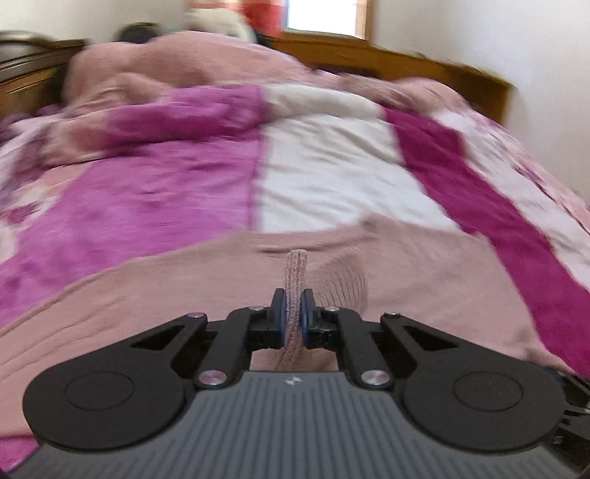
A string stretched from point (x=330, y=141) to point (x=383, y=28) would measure 2.49 meters.
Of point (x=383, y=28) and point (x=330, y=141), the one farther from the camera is point (x=383, y=28).
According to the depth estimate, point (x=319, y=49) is 1.88 meters from the camera.
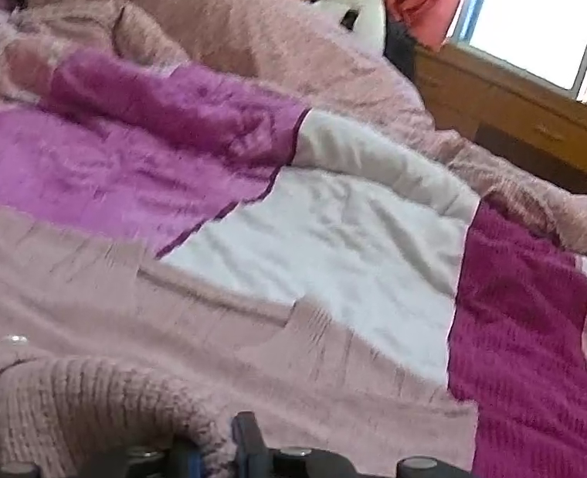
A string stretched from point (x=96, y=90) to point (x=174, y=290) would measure 0.47 meters.
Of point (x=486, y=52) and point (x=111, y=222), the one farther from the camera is point (x=486, y=52).
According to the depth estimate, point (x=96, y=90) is 0.81 meters from the camera.
